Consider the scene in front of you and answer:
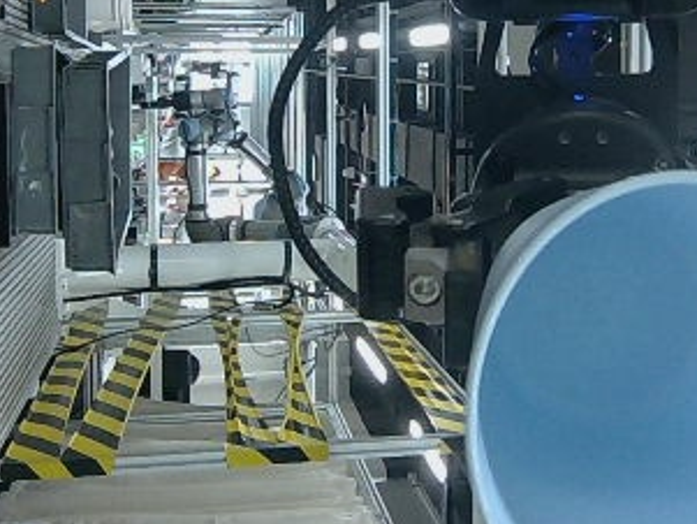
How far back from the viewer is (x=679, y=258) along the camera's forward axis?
0.672ft

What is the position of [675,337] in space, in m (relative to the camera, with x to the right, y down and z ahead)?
(0.065, 0.015, 0.214)

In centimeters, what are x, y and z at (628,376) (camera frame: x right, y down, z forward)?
(5.7, 2.3, 22.1)

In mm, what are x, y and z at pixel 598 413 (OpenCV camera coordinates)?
(51, 31, 222)

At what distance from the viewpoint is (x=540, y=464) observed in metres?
0.212

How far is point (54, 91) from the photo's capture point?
2051mm

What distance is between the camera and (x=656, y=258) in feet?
0.680

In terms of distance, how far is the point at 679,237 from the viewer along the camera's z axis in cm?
20.1

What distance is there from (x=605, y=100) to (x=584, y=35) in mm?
27

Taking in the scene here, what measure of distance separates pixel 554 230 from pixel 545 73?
0.173 meters

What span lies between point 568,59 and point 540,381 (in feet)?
0.513

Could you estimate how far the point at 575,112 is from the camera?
1.069ft

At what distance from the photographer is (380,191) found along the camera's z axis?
312mm

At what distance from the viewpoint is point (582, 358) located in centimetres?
22.1

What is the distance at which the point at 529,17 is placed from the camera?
346mm
